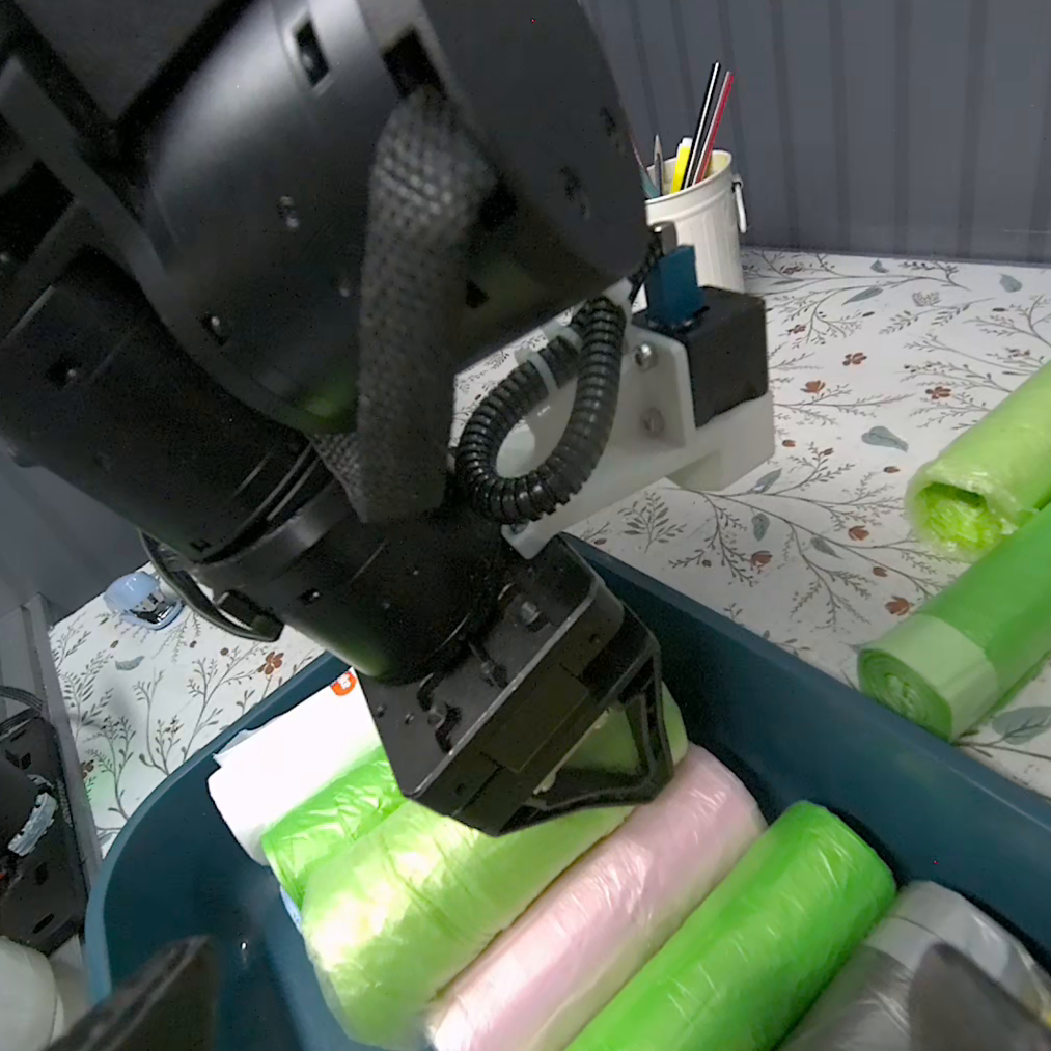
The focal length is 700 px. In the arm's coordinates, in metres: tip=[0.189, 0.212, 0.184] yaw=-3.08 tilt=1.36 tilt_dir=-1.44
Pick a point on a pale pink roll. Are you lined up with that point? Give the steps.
Pale pink roll: at (553, 968)
Where the gripper would land if lowered straight down: below the picture
Gap right in the picture ≈ -0.041 m
Gap up in the picture ≈ 0.058 m
Picture right, in the arm's axes = (cos(yaw), sin(yaw)) = (cos(-3.08), sin(-3.08)) = (-0.998, -0.062)
Picture up, in the arm's axes = (-sin(yaw), cos(yaw)) = (0.062, -0.998)
Move = gap right · picture right + gap up · picture up = -0.041 · (-0.998, -0.062) + 0.058 · (0.062, -0.998) = (0.045, -0.055) m
New position = tip + move = (0.189, 0.212) + (0.045, -0.055) = (0.234, 0.157) m
Length of the move = √(0.045² + (-0.055)²) = 0.071 m
Lined up (within 0.02 m)? 0.071 ≥ 0.02, so no
